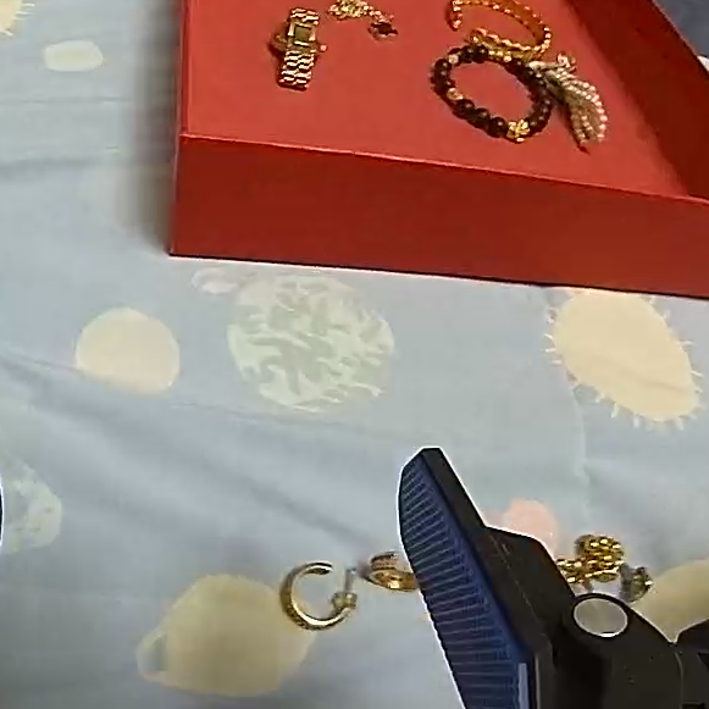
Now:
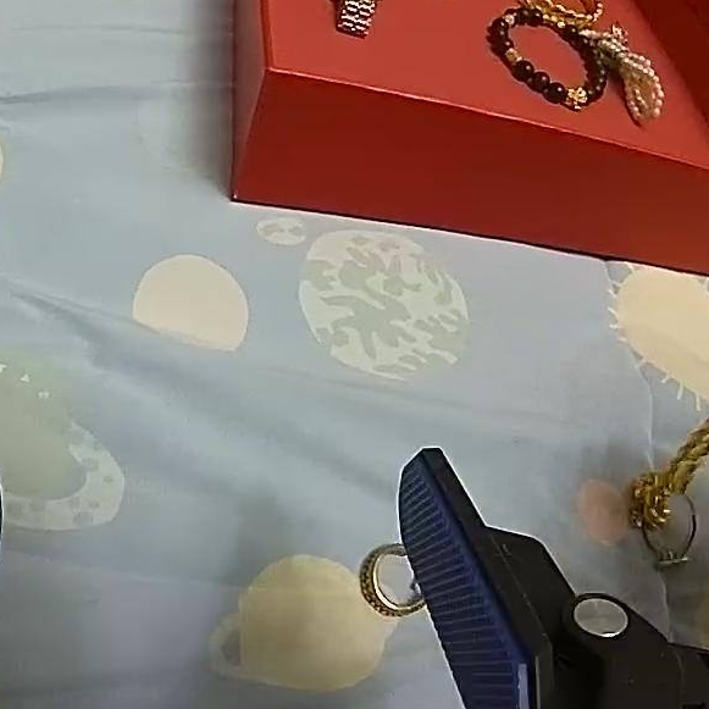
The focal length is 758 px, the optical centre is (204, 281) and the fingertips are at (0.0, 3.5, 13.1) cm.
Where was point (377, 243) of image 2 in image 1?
[305, 287]
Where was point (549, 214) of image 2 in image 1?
[484, 246]
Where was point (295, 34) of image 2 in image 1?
[232, 94]
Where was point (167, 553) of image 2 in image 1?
[101, 572]
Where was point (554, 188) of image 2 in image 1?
[489, 221]
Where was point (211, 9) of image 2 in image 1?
[157, 74]
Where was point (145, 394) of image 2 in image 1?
[81, 433]
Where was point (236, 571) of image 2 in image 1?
[164, 589]
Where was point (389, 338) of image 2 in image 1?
[315, 375]
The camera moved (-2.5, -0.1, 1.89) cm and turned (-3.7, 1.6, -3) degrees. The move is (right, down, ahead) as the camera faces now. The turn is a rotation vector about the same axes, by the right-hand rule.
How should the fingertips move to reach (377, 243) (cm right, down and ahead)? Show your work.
Match in image 1: (305, 287)
Lens distortion: small
With the camera's turn undone = (305, 287) rotated by (3.7, -1.6, 3) degrees = (284, 243)
Disparity in x = 284 - 377 = -93 px
Pixels from centre = 284 - 204 = 80 px
Depth = (focal length * move right - pixels from centre * move ahead) / disparity = (758 * (-2.5) - 80 * 1.89) / (-93) = (-1895 - 151.2) / (-93) = -2046.2 / (-93) = 22.0 cm
Right of the camera = (x - centre x) * depth / focal length = (377 - 204) * 22.0 / 758 = 5.0 cm
Down from the camera = (y - centre y) * depth / focal length = (243 - 281) * 22.0 / 758 = -1.1 cm
From the fingertips = (right, down, depth) - fingertips = (5.0, -1.1, 22.0) - (0.0, 3.5, 13.1) = (5.0, -4.6, 8.9) cm
Is that point where the fingertips would close? no
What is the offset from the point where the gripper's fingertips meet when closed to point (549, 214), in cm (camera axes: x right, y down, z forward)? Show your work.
Match in image 1: (484, 246)
Lens distortion: too large to triangulate
Estimated depth ≈ 21.8 cm
Right of the camera ≈ 10.8 cm
Down from the camera ≈ -2.1 cm
From the fingertips = (right, down, depth) - fingertips = (10.8, -2.1, 21.8) - (0.0, 3.5, 13.1) = (10.8, -5.6, 8.7) cm
Is that point where the fingertips would close? no
